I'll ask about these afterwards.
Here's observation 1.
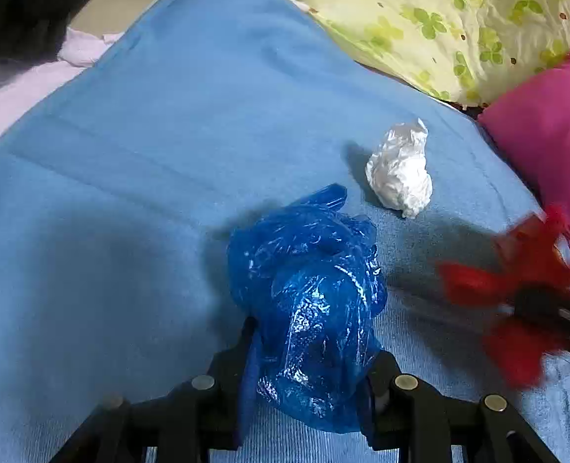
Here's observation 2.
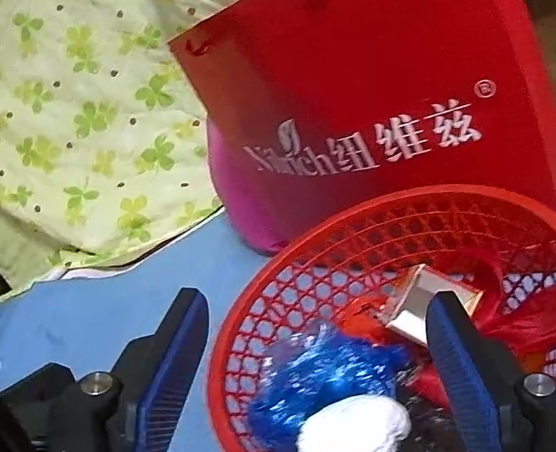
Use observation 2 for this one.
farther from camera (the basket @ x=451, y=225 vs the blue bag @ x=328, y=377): the basket
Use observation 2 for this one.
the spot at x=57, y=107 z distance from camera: 43.8 inches
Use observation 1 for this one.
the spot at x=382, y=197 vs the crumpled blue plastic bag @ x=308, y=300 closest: the crumpled blue plastic bag @ x=308, y=300
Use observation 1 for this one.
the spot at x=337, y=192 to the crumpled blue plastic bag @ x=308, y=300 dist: 2.6 inches
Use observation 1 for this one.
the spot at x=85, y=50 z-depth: 11.9 inches
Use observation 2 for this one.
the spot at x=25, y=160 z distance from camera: 43.9 inches
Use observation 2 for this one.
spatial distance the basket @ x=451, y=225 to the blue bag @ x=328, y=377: 6.1 inches
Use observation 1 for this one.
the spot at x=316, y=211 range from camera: 4.9 inches
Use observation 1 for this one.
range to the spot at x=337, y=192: 5.7 inches
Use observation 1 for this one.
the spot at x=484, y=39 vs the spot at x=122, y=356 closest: the spot at x=122, y=356
